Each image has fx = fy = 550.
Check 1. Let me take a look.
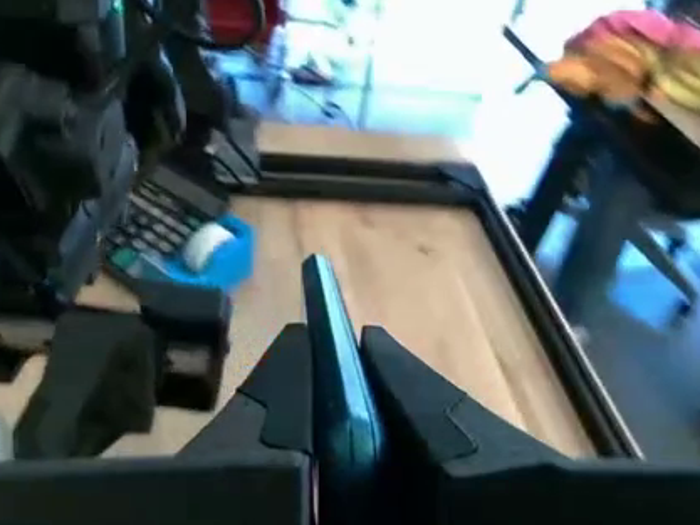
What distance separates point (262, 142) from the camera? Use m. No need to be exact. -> 0.75
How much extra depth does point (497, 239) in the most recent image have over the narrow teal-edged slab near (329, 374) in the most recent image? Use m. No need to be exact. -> 0.59
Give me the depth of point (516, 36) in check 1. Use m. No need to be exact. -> 1.41
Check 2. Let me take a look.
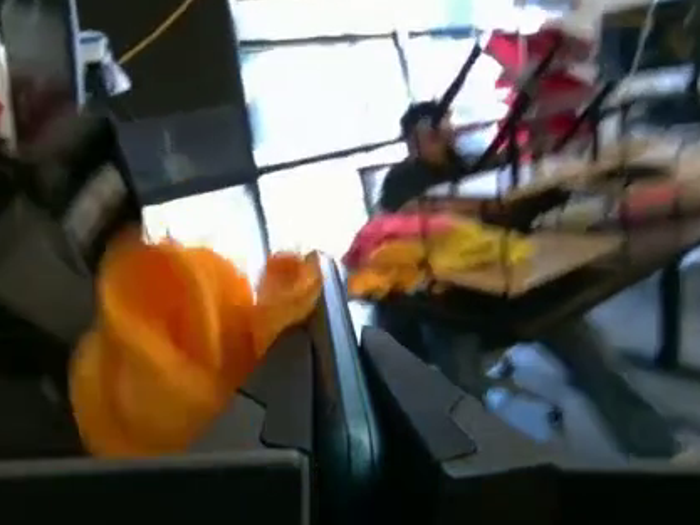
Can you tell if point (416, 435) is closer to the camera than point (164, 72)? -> Yep
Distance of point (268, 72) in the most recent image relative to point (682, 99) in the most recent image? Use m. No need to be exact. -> 2.42
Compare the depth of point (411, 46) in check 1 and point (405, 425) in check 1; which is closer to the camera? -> point (405, 425) in check 1
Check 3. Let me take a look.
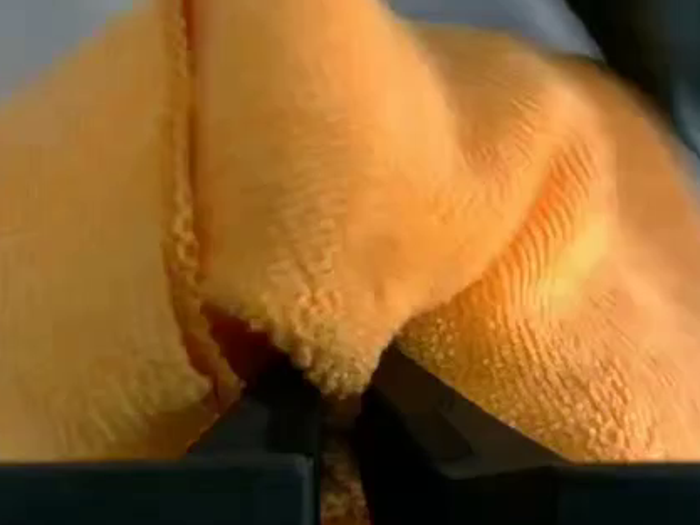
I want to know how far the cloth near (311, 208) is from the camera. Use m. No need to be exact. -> 0.08
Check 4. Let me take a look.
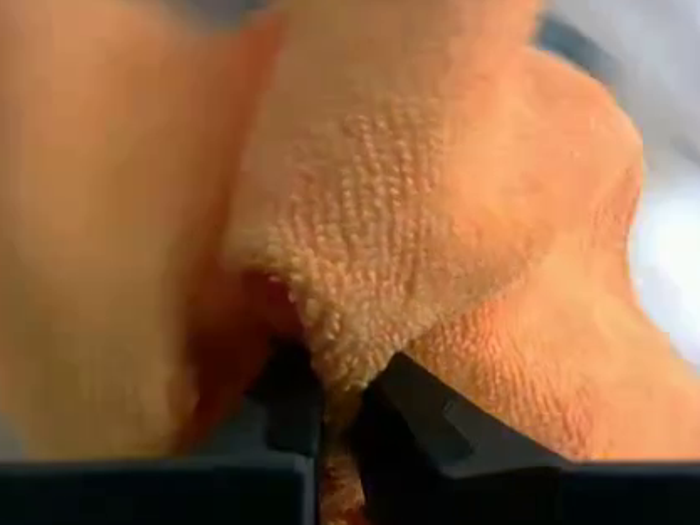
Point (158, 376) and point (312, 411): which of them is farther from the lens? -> point (158, 376)
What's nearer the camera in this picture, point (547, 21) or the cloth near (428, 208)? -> cloth near (428, 208)
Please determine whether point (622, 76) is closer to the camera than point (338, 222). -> Nope
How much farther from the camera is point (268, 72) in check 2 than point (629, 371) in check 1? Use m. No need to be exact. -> 1.92
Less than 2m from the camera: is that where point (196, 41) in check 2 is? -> Nope
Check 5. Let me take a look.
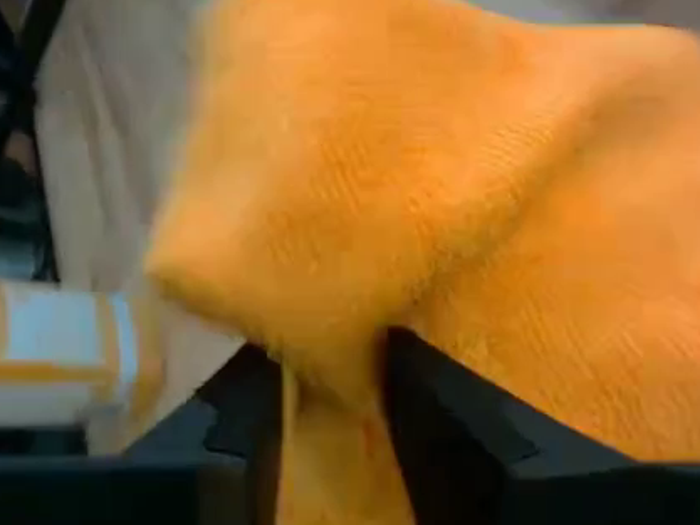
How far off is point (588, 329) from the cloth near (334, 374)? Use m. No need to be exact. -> 0.05
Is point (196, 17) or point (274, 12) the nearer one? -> point (274, 12)
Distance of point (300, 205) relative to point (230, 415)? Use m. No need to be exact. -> 0.04
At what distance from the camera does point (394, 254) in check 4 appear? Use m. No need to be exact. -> 0.09
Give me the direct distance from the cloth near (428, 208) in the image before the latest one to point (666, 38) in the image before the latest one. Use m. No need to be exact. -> 0.20
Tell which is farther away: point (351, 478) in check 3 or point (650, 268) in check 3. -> point (650, 268) in check 3
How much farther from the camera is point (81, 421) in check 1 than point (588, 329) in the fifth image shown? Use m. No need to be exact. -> 0.03
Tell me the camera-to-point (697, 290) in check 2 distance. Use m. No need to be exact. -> 3.14
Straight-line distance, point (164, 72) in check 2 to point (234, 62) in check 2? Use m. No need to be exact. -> 0.47
